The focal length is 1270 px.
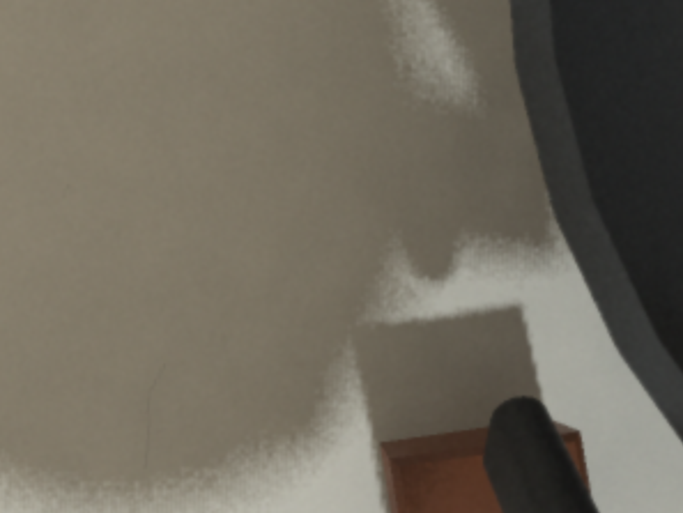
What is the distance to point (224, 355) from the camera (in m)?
0.15

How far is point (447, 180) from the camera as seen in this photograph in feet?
0.49

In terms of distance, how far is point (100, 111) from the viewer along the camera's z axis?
149mm

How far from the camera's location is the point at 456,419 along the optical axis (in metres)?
0.15

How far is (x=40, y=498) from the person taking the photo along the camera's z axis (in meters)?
0.15
